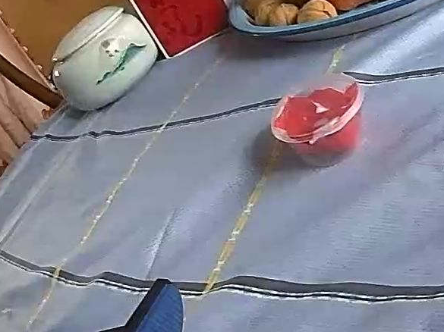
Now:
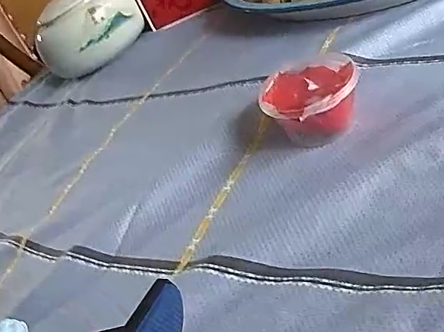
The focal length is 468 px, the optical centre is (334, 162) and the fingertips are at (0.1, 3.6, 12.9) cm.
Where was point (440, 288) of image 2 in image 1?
out of view
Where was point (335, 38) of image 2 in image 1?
[341, 56]
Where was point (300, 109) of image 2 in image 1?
[310, 133]
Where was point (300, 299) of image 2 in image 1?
[320, 313]
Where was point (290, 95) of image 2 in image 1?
[300, 119]
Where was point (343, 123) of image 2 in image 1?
[352, 141]
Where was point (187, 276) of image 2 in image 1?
[214, 296]
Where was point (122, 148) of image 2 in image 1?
[145, 177]
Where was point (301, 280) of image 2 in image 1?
[320, 295]
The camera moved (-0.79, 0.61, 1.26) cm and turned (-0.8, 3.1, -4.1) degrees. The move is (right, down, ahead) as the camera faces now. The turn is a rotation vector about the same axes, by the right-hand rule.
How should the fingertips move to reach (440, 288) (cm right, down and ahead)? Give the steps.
In image 1: out of view, so can't triangulate
Depth by eye ≈ 17.1 cm
Right of the camera ≈ 4.1 cm
Down from the camera ≈ 4.8 cm
From the fingertips = (right, down, depth) - fingertips = (4.1, 4.8, 17.1) - (0.1, 3.6, 12.9) = (4.0, 1.2, 4.2) cm
Between the fingers? no
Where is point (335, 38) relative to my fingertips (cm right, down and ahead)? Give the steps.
In image 1: (341, 56)
Lens distortion: too large to triangulate
Depth by eye ≈ 33.8 cm
Right of the camera ≈ 0.0 cm
Down from the camera ≈ -9.3 cm
From the fingertips = (right, down, depth) - fingertips = (0.0, -9.3, 33.8) - (0.1, 3.6, 12.9) = (-0.1, -12.9, 20.9) cm
Between the fingers? no
